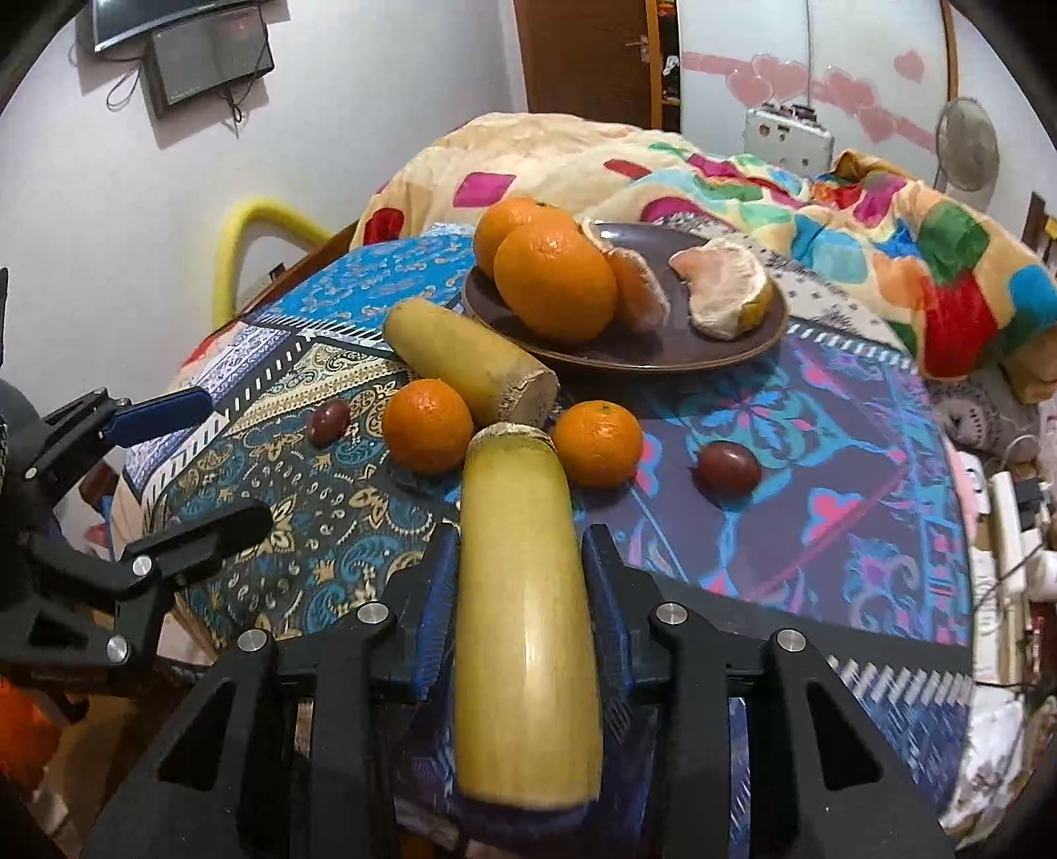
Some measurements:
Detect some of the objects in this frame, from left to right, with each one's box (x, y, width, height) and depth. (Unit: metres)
- yellow foam tube: [212, 197, 120, 132], 1.033 m
- large orange fruit: [382, 379, 92, 96], 0.144 m
- yellow foam tube: [454, 424, 148, 386], 0.068 m
- brown plate: [462, 222, 327, 150], 0.191 m
- large orange fruit: [473, 197, 102, 81], 0.210 m
- large orange fruit: [494, 223, 124, 121], 0.162 m
- large orange fruit: [551, 400, 92, 88], 0.134 m
- peeled citrus piece: [580, 219, 91, 113], 0.165 m
- peeled citrus piece: [669, 239, 105, 101], 0.188 m

